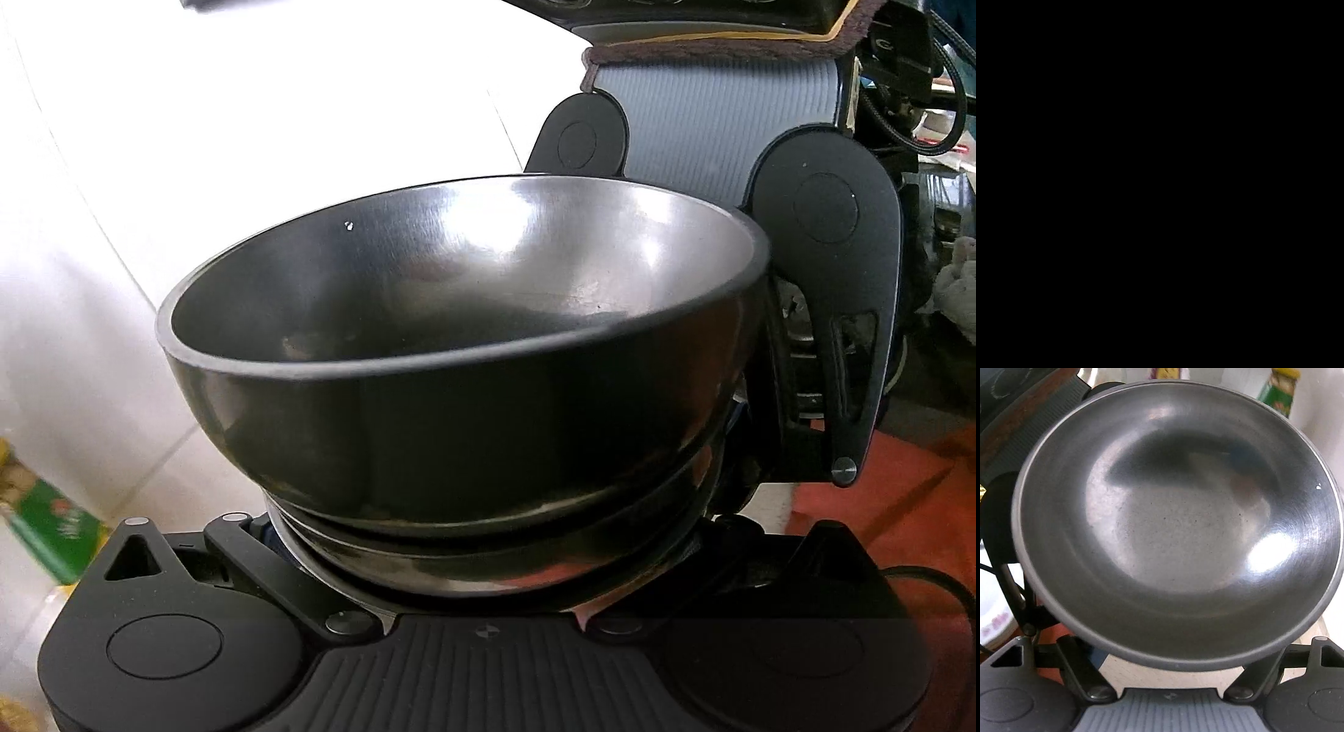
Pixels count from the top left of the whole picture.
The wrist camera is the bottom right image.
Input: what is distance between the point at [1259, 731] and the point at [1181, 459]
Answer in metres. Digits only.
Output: 0.099
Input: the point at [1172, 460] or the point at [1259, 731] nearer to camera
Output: point at [1259, 731]
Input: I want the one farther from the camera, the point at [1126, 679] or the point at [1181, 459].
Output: point at [1126, 679]
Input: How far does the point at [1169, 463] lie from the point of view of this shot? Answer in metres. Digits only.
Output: 0.097
